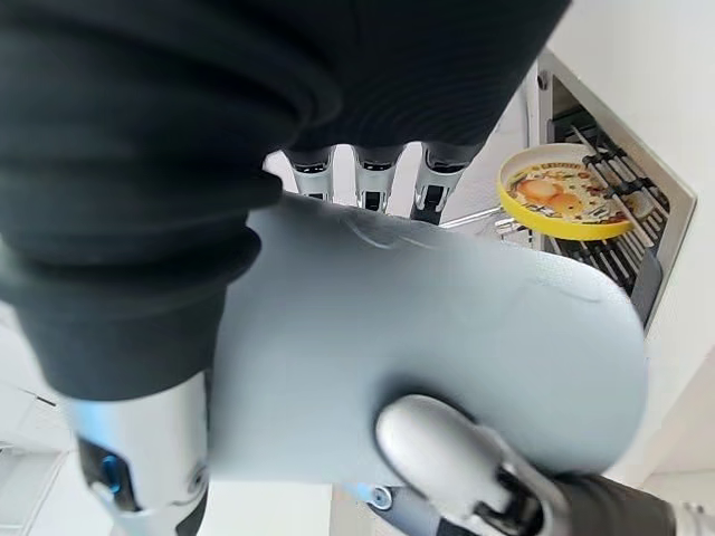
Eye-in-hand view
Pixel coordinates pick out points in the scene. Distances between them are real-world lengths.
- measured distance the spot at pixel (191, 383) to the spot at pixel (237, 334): 0.023 meters
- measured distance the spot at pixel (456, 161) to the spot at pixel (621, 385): 0.092 meters
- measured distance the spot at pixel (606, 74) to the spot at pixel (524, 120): 0.399 meters
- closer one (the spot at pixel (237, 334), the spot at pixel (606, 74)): the spot at pixel (237, 334)
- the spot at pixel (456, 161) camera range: 0.119 meters
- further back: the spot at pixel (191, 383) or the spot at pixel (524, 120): the spot at pixel (524, 120)
